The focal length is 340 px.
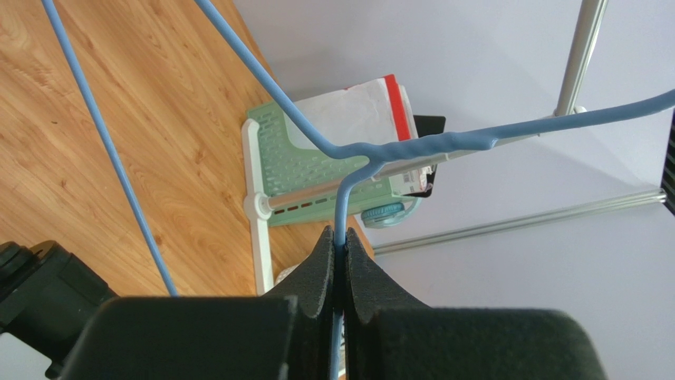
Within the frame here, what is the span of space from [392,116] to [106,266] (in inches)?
21.00

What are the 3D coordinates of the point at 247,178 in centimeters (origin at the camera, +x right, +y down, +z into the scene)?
(-18.9, -2.9, 68.3)

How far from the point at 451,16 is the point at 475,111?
0.871 ft

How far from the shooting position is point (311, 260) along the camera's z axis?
0.349 ft

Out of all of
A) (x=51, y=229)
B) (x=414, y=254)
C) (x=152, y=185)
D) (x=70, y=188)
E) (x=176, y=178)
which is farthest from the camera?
(x=414, y=254)

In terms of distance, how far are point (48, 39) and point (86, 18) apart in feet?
0.232

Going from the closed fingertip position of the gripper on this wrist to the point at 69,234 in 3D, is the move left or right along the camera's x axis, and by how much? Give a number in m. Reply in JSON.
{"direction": "left", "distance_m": 0.297}

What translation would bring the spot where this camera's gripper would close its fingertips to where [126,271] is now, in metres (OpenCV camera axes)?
(-0.265, 0.077, 0.268)

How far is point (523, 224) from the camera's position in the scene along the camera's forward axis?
116.8 centimetres

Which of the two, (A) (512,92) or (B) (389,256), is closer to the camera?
(A) (512,92)

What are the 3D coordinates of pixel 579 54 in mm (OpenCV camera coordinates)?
(247, -144, 352)

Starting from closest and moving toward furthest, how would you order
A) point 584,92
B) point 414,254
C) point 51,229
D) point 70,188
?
point 51,229 → point 70,188 → point 584,92 → point 414,254

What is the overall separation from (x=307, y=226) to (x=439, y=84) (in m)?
0.507

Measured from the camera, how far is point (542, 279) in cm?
102.3

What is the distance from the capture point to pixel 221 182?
618mm

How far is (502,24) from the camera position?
2.582ft

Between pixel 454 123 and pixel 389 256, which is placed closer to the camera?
pixel 454 123

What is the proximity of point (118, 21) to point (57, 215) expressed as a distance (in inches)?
12.02

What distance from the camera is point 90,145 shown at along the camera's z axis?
0.414m

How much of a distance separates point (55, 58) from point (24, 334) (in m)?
0.348

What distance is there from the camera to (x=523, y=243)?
1138 mm

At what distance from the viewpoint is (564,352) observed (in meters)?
0.031

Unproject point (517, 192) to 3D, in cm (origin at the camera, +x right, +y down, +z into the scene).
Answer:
(57.2, -0.3, 111.5)

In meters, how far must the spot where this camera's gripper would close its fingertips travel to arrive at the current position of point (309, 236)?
0.736

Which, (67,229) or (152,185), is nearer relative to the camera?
(67,229)

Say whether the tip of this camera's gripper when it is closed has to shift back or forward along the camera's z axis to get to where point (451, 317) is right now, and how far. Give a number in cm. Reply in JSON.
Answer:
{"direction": "back", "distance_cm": 11.6}

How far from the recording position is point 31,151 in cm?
35.5
